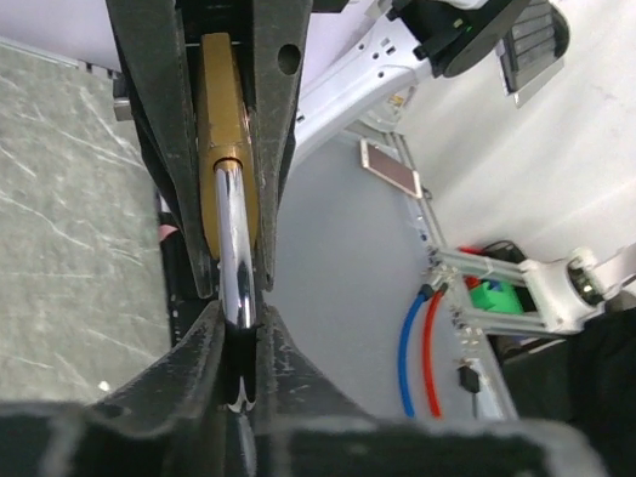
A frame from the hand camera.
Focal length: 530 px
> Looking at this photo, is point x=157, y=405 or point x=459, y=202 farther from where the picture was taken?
The farther one is point x=459, y=202.
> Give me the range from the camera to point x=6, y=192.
Looks like 515 millimetres.
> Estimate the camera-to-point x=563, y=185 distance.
Maybe 1998 millimetres.
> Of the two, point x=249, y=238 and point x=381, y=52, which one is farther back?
My answer is point x=381, y=52.
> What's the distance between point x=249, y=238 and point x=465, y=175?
Roughly 1760 millimetres.
